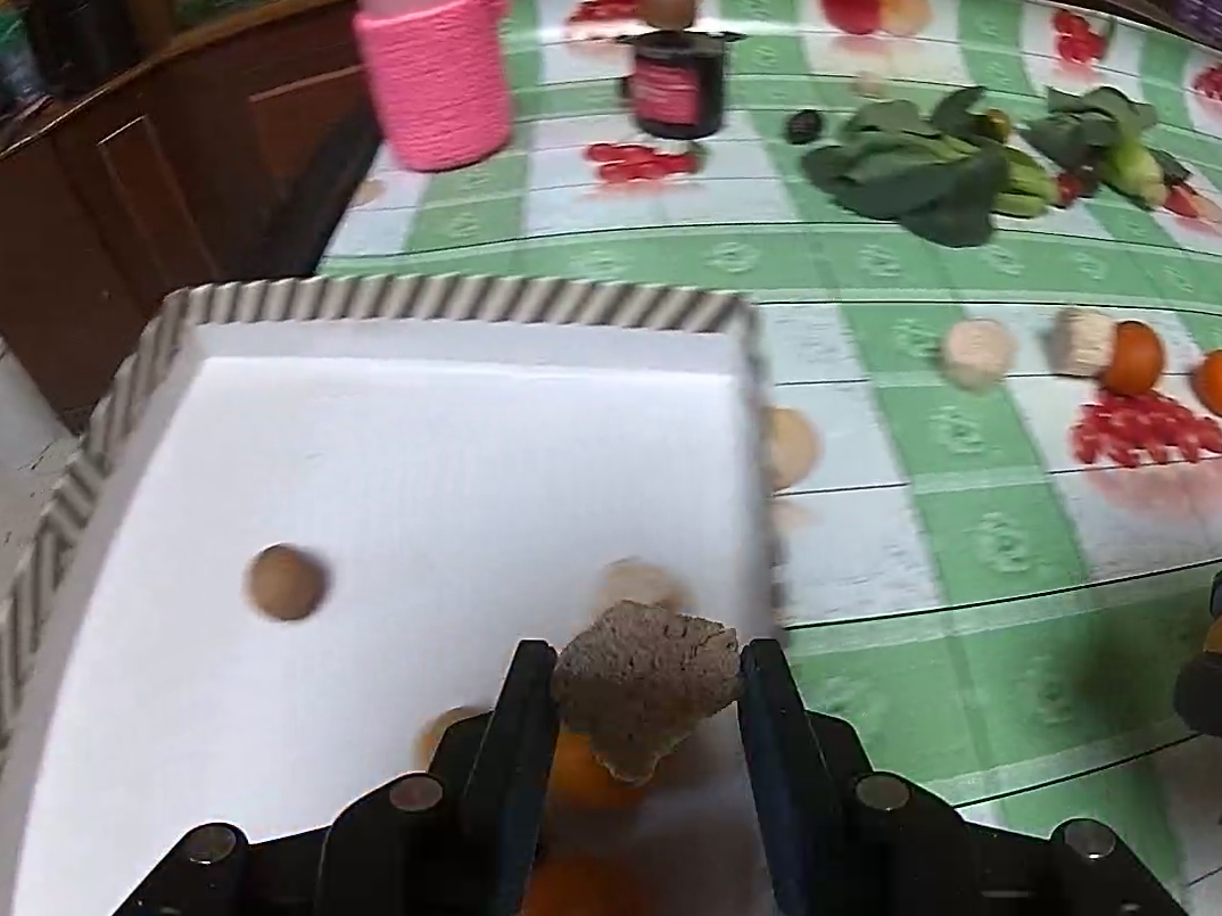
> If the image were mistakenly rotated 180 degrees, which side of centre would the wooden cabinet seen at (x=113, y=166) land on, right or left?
right
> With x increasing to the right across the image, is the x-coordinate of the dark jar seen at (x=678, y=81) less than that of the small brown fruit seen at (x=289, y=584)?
no
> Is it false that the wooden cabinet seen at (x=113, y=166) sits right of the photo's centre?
yes
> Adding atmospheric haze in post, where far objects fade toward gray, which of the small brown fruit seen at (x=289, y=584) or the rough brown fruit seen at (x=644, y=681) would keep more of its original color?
the rough brown fruit
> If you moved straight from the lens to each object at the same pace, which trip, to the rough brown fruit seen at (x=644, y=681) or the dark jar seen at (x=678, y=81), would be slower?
the dark jar
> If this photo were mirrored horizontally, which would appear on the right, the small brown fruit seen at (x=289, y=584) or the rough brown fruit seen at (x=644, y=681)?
the small brown fruit
